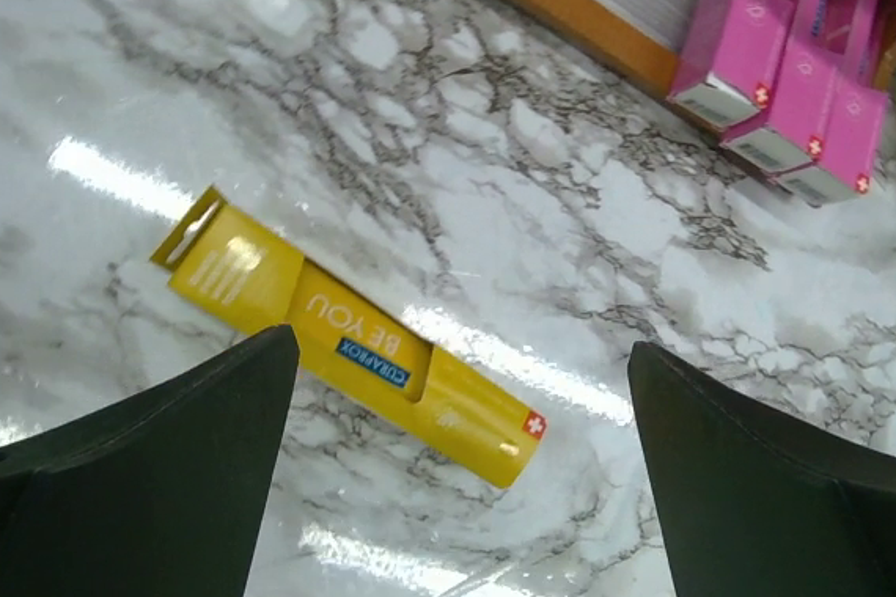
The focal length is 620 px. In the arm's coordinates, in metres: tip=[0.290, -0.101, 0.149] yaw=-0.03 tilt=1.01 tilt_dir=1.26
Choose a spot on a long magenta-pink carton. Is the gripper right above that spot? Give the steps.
Long magenta-pink carton: pixel (728, 58)
Going straight down, the gripper lands at: (362, 348)
Offset right in the image ~ 0.160 m
Offset up in the image ~ 0.133 m
Image right, in the arm's axes = (cos(yaw), sin(yaw)) = (cos(-0.03), sin(-0.03)) = (1.000, -0.030)
Image up, in the arm's axes = (-sin(yaw), cos(yaw)) = (0.030, 1.000)
Move = offset right * image right + offset up * image up = 0.160 * (1.000, -0.030) + 0.133 * (0.030, 1.000) = (0.164, 0.128) m
Goal = tip + move = (0.290, -0.101) + (0.164, 0.128) = (0.454, 0.027) m
Distance to move = sqrt(0.164**2 + 0.128**2) = 0.208 m
Lined up (within 0.02 m)? 0.208 >= 0.02, so no
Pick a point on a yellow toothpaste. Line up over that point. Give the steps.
Yellow toothpaste: pixel (230, 266)
Going straight down, the gripper lands at: (362, 348)
Offset right in the image ~ -0.050 m
Offset up in the image ~ 0.031 m
Image right, in the arm's axes = (cos(yaw), sin(yaw)) = (cos(-0.03), sin(-0.03)) = (1.000, -0.030)
Image up, in the arm's axes = (-sin(yaw), cos(yaw)) = (0.030, 1.000)
Move = offset right * image right + offset up * image up = -0.050 * (1.000, -0.030) + 0.031 * (0.030, 1.000) = (-0.049, 0.033) m
Goal = tip + move = (0.290, -0.101) + (-0.049, 0.033) = (0.241, -0.068) m
Distance to move = sqrt((-0.049)**2 + 0.033**2) = 0.059 m
Lined up before moving (within 0.02 m)? 0.059 >= 0.02, so no
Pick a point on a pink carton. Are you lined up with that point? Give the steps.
Pink carton: pixel (841, 172)
Going straight down, the gripper lands at: (362, 348)
Offset right in the image ~ 0.234 m
Offset up in the image ~ 0.087 m
Image right, in the arm's axes = (cos(yaw), sin(yaw)) = (cos(-0.03), sin(-0.03)) = (1.000, -0.030)
Image up, in the arm's axes = (-sin(yaw), cos(yaw)) = (0.030, 1.000)
Move = offset right * image right + offset up * image up = 0.234 * (1.000, -0.030) + 0.087 * (0.030, 1.000) = (0.237, 0.080) m
Goal = tip + move = (0.290, -0.101) + (0.237, 0.080) = (0.527, -0.021) m
Distance to move = sqrt(0.237**2 + 0.080**2) = 0.250 m
Lined up (within 0.02 m)? 0.250 >= 0.02, so no
